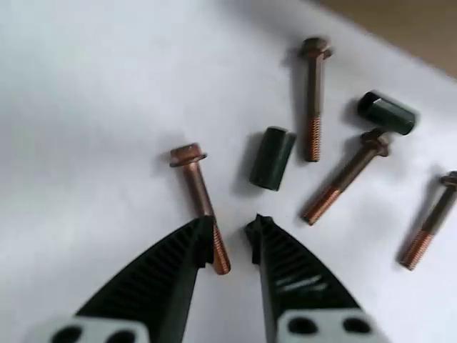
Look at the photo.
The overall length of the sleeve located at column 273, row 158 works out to 0.035 m.
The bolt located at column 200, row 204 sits 0.173 m from the camera.
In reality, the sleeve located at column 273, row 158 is 0.018 m wide.
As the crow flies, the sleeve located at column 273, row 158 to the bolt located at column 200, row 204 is 0.047 m.
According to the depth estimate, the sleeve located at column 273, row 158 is 0.178 m from the camera.
